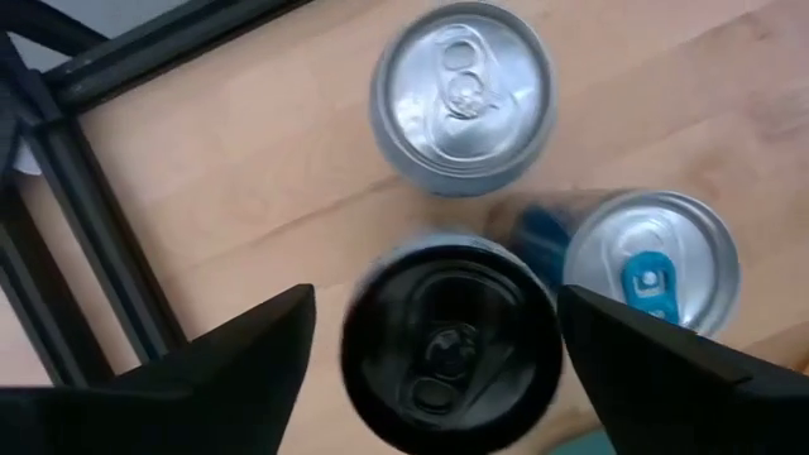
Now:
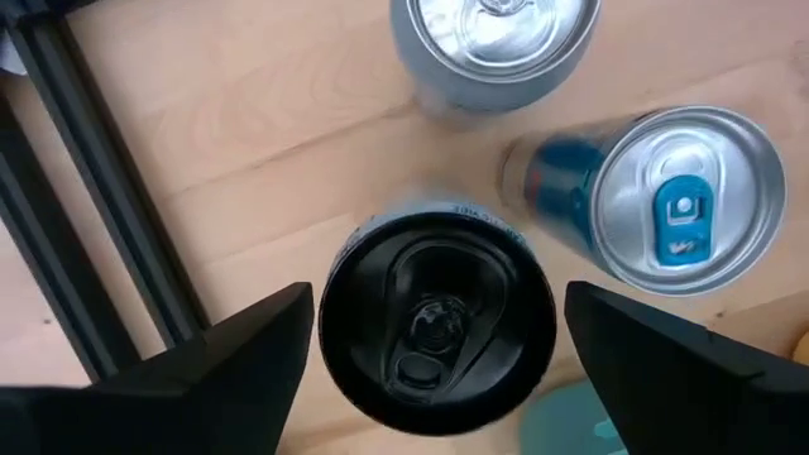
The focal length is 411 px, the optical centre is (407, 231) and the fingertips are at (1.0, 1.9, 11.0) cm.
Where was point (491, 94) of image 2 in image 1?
[466, 184]
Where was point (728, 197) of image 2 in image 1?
[690, 269]
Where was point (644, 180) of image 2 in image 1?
[610, 256]
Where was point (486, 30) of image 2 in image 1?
[455, 133]
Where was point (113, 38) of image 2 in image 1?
[121, 134]
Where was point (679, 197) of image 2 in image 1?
[644, 272]
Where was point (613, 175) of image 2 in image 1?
[581, 254]
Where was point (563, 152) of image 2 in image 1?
[539, 224]
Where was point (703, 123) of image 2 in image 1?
[658, 204]
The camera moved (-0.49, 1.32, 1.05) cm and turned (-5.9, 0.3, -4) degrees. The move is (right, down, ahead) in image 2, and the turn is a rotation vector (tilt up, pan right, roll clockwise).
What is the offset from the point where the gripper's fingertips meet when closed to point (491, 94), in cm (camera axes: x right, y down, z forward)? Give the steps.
Match in image 1: (466, 184)
Lens distortion: small
Corrected for the turn = (466, 184) rotated by (5.9, -0.3, 4) degrees = (469, 145)
Parallax in y = 145 − 94 = 51 px
Pixels from centre = 145 − 231 = -86 px
Depth = (focal length × move down − pixels from centre × move ahead) / parallax = (411 × 1.32 − (-86) × 1.05) / 51 = (542.52 − (-90.3)) / 51 = 632.82 / 51 = 12.4 cm
Right of the camera = (x − centre x) × depth / focal length = (491 − 407) × 12.4 / 411 = 2.5 cm
Down from the camera = (y − centre y) × depth / focal length = (94 − 231) × 12.4 / 411 = -4.1 cm
From the fingertips = (right, down, depth) − fingertips = (2.5, -4.1, 12.4) − (1.0, 1.9, 11.0) = (1.5, -6.0, 1.4) cm
Would closing now pinch that exact spot? no
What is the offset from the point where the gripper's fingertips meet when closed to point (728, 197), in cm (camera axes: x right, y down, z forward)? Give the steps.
Match in image 1: (690, 269)
Lens distortion: small
Corrected for the turn = (690, 269) rotated by (5.9, -0.3, 4) degrees = (683, 246)
Parallax in y = 246 − 197 = 49 px
Pixels from centre = 246 − 231 = 15 px
Depth = (focal length × move down − pixels from centre × move ahead) / parallax = (411 × 1.32 − 15 × 1.05) / 49 = (542.52 − 15.75) / 49 = 526.77 / 49 = 10.8 cm
Right of the camera ≈ 8.6 cm
Down from the camera ≈ -0.9 cm
From the fingertips = (right, down, depth) − fingertips = (8.6, -0.9, 10.8) − (1.0, 1.9, 11.0) = (7.6, -2.8, -0.2) cm
Would closing now pinch that exact spot? no
